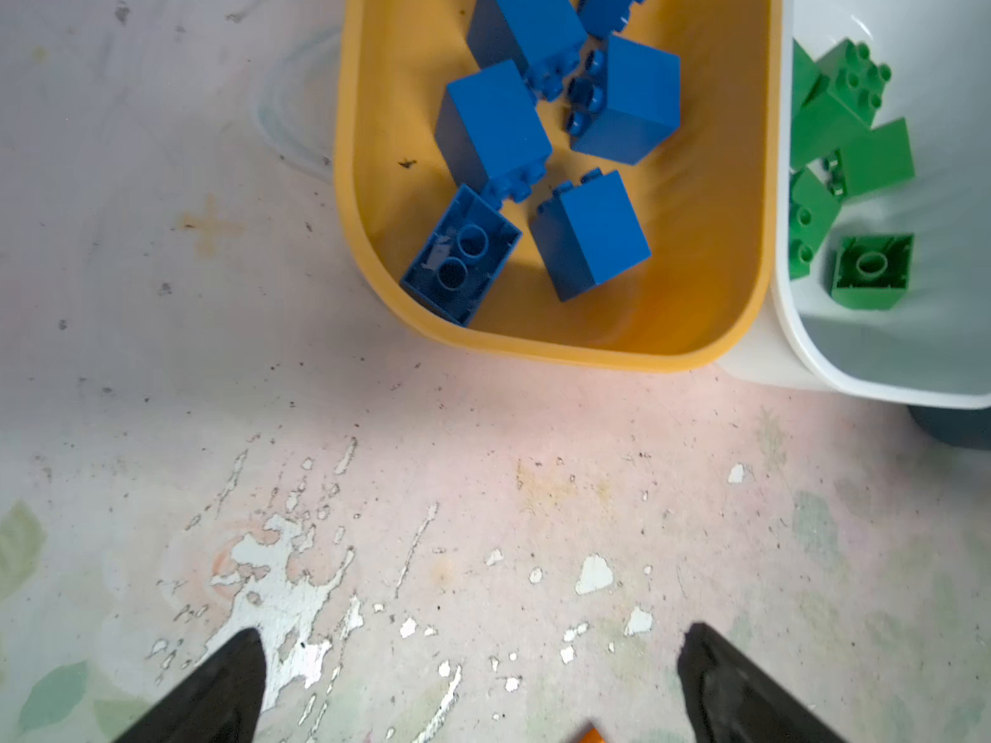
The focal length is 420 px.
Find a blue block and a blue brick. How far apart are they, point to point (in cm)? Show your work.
Blue block: pixel (585, 227), depth: about 18.1 cm
Blue brick: pixel (627, 85), depth: about 18.9 cm
Gap across the image: about 6.5 cm
Depth gap = 18.9 - 18.1 = 0.8 cm
Distance = sqrt(gap across the image^2 + depth gap^2) = sqrt(6.5^2 + 0.8^2) = 6.5 cm
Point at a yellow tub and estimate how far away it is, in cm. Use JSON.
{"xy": [673, 312], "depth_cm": 19.6}
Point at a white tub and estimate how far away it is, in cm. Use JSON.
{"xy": [943, 351], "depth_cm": 22.8}
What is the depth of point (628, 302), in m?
0.219
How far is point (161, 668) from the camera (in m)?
0.169
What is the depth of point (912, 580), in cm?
27.2
